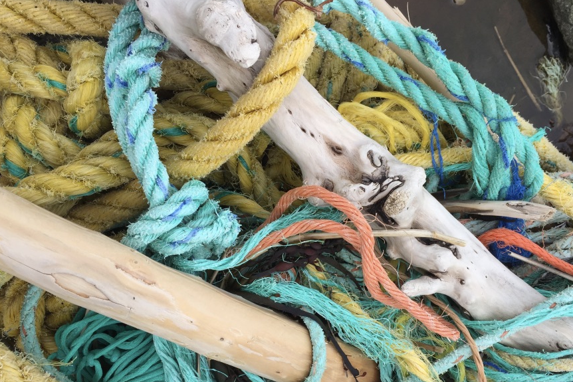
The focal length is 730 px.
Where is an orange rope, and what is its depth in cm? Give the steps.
Position in the image: (361, 247)
Edges: (286, 194), (457, 337)
Span in the image = sqrt((457 - 286)^2 + (337 - 194)^2) = 223 px
Real span: about 28.5 cm
Distance from the camera = focal length * real span / span in the image = 730 * 28.5 / 223 = 93.3 cm
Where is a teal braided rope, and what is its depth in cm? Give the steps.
Position in the image: (143, 152)
Edges: (122, 9), (190, 256)
Span in the image = sqrt((190 - 122)^2 + (256 - 9)^2) = 256 px
Real span: about 31.8 cm
Distance from the camera = focal length * real span / span in the image = 730 * 31.8 / 256 = 90.7 cm
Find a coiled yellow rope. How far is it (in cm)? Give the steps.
Position in the image: (254, 101)
Edges: (187, 180), (314, 20)
Span in the image = sqrt((314 - 187)^2 + (180 - 20)^2) = 204 px
Real span: about 24.6 cm
Distance from the camera = focal length * real span / span in the image = 730 * 24.6 / 204 = 88.0 cm
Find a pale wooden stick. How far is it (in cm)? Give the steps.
Position in the image: (501, 208)
Edges: (441, 204), (554, 212)
Span in the image = sqrt((554 - 441)^2 + (212 - 204)^2) = 113 px
Real span: about 15.4 cm
Distance from the camera = focal length * real span / span in the image = 730 * 15.4 / 113 = 99.5 cm
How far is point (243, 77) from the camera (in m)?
0.93
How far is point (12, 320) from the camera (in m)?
1.04
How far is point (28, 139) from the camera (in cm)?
102.4
